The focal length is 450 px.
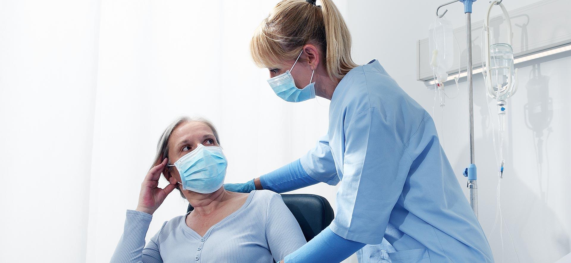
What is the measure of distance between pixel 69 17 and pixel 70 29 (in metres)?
0.05

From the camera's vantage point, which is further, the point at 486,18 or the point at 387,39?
the point at 387,39

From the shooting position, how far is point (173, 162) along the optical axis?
4.94ft

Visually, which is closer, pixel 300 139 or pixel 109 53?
pixel 109 53

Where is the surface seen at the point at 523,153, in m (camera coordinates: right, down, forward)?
(0.98, 0.09, 1.84)

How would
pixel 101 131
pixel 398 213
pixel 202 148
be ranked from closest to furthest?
pixel 398 213
pixel 202 148
pixel 101 131

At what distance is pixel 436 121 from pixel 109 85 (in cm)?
150

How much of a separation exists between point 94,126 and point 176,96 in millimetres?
393

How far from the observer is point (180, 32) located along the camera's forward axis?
6.67ft

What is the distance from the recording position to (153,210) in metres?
1.52

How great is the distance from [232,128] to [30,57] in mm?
941

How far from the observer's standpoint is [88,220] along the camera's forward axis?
1665mm

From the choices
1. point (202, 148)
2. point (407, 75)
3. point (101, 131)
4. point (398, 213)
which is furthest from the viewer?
point (407, 75)

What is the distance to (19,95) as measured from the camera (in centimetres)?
153

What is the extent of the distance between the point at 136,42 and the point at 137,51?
4 centimetres

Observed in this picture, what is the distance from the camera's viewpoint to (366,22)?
255cm

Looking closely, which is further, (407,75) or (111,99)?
(407,75)

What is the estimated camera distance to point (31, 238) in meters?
1.51

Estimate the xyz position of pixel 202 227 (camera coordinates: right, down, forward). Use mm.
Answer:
(-267, 308, 1442)

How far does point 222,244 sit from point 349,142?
60 centimetres

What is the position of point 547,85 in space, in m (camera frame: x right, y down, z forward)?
(1.05, -0.19, 1.79)

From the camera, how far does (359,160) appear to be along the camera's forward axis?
2.93ft

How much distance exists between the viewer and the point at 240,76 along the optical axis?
2279 mm
